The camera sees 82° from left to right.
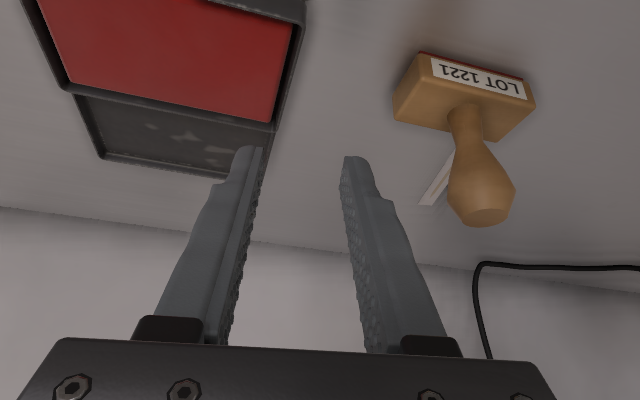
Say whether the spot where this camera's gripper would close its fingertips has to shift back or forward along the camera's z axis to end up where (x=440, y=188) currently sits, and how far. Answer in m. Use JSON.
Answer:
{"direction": "forward", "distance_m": 0.114}

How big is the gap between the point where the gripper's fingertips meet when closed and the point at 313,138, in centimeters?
7.3

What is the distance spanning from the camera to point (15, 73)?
0.647 feet

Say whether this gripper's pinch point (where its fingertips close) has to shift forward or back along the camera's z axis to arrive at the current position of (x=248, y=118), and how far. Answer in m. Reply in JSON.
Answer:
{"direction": "forward", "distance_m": 0.034}

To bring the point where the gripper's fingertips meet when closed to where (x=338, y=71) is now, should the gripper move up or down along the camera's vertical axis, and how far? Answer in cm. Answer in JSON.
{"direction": "up", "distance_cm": 5.1}

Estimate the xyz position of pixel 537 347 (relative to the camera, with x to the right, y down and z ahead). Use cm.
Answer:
(24.7, 16.8, 42.2)

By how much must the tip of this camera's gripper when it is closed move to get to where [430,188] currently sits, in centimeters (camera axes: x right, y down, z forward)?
(9.2, 0.6, 11.4)

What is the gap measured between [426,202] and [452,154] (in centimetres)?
6.5

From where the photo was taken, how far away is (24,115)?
22.6 cm

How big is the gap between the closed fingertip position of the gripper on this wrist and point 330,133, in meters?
0.07

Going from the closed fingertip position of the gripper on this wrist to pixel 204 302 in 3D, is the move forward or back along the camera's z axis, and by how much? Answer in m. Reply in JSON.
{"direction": "back", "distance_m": 0.087}

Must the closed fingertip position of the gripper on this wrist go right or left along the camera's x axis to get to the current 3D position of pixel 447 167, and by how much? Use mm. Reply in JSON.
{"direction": "right", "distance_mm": 96}

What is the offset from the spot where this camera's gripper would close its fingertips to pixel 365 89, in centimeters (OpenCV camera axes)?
(3.2, -4.5, 3.1)

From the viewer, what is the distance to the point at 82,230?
1.146ft

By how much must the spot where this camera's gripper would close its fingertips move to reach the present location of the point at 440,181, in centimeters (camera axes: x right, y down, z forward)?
(9.6, 0.1, 10.4)

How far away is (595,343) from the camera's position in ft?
1.46

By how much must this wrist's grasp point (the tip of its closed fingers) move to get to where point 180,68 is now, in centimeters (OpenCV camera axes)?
(-5.7, -4.7, 0.5)

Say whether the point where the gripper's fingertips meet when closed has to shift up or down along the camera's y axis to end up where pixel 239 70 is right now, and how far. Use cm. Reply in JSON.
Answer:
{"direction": "up", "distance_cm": 4.6}
